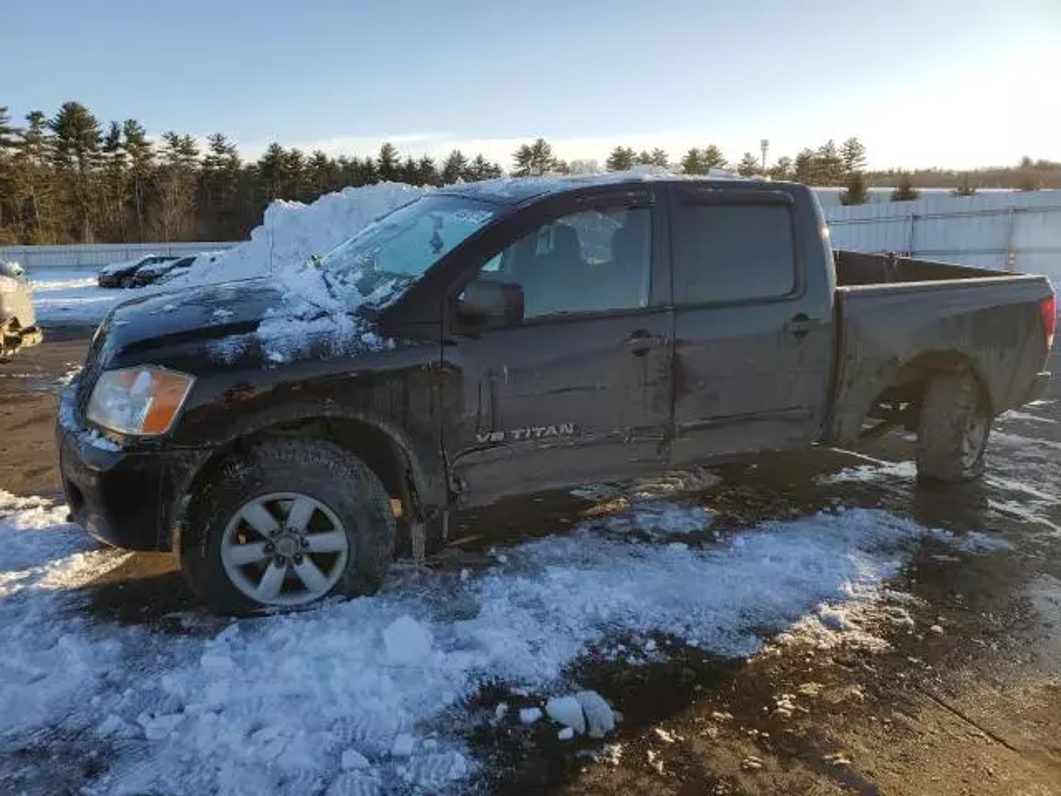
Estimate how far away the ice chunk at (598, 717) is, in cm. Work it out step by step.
Edge pixels: (588, 690), (603, 737)
Actual size ≈ 17.7 cm
Apparent size = √((603 − 588)² + (737 − 690)²) = 49 px
Focal length ≈ 810 px
Distance from the camera = focal length × actual size ÷ apparent size = 810 × 17.7 ÷ 49 = 292.6 cm
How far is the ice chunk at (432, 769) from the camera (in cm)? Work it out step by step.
Edge pixels: (402, 776), (471, 766)
Actual size ≈ 22.7 cm
Apparent size = √((471 − 402)² + (776 − 766)²) = 70 px
Distance from the camera = focal length × actual size ÷ apparent size = 810 × 22.7 ÷ 70 = 262.7 cm
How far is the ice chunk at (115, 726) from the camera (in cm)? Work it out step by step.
Edge pixels: (96, 729), (139, 729)
Actual size ≈ 14.7 cm
Apparent size = 139 − 96 = 43 px
Distance from the camera = focal length × actual size ÷ apparent size = 810 × 14.7 ÷ 43 = 276.9 cm
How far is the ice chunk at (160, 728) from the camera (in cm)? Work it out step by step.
Edge pixels: (136, 719), (184, 719)
Actual size ≈ 16.4 cm
Apparent size = 184 − 136 = 48 px
Distance from the camera = focal length × actual size ÷ apparent size = 810 × 16.4 ÷ 48 = 276.7 cm
